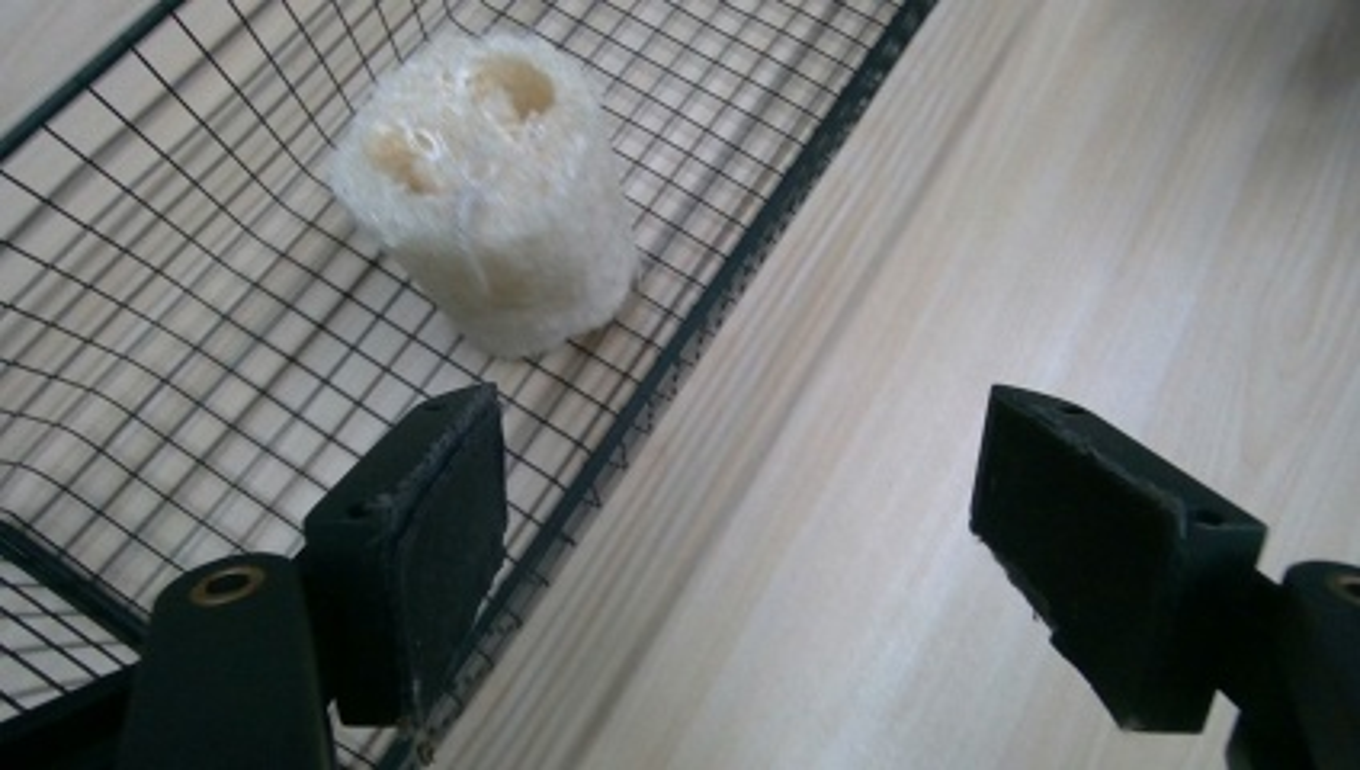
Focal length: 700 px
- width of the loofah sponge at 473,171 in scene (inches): 2.2
